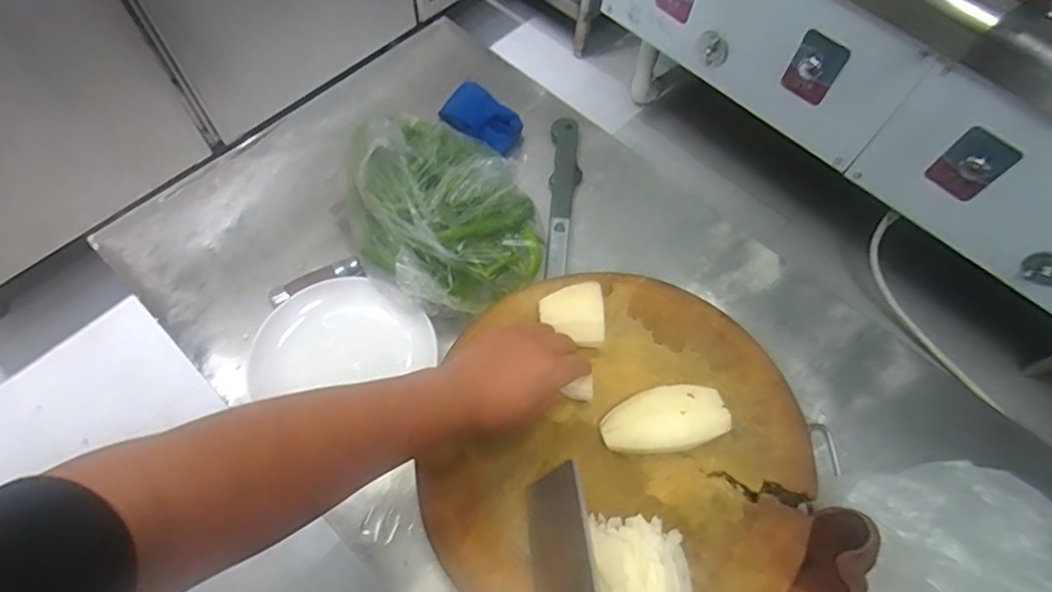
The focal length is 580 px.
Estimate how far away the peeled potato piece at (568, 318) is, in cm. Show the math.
Endpoints: (539, 314), (605, 314)
Actual span ≈ 6.6 cm
Span in pixels = 605 - 539 = 66 px
Depth = focal length * actual span / span in pixels = 580 * 6.6 / 66 = 58.0 cm
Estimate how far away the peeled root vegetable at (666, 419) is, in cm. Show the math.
Endpoints: (599, 426), (731, 415)
Actual span ≈ 12.1 cm
Span in pixels = sqrt((731 - 599)^2 + (426 - 415)^2) = 132 px
Depth = focal length * actual span / span in pixels = 580 * 12.1 / 132 = 53.2 cm
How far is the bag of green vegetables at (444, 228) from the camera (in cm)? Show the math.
Endpoints: (347, 218), (537, 218)
Actual span ≈ 22.0 cm
Span in pixels = 537 - 347 = 190 px
Depth = focal length * actual span / span in pixels = 580 * 22.0 / 190 = 67.2 cm
